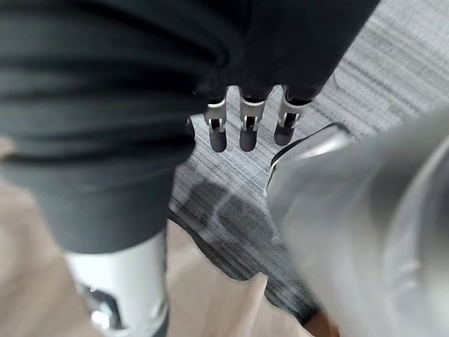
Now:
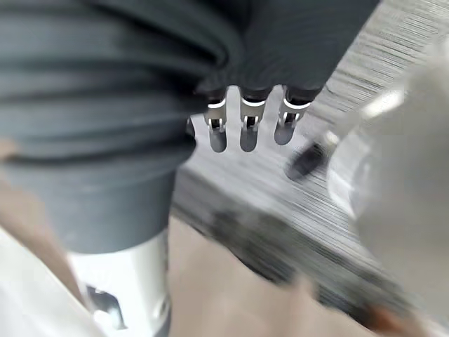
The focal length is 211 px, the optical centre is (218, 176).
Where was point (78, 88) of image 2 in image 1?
on the gripper
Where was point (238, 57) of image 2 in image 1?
on the gripper
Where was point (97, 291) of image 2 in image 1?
on the gripper
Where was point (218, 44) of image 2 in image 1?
on the gripper
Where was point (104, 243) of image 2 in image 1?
on the gripper
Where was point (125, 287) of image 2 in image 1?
on the gripper
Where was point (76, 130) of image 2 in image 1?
on the gripper
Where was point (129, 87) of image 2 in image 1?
on the gripper
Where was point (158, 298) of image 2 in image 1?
on the gripper
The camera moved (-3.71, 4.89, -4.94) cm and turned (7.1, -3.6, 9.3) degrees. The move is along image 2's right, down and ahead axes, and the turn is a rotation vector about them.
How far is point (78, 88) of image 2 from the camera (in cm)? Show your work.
Match in image 1: it moves with the camera, so can't triangulate
Estimated depth ≈ 4.3 cm
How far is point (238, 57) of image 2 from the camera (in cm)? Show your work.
Match in image 1: it moves with the camera, so can't triangulate
Estimated depth ≈ 6.5 cm
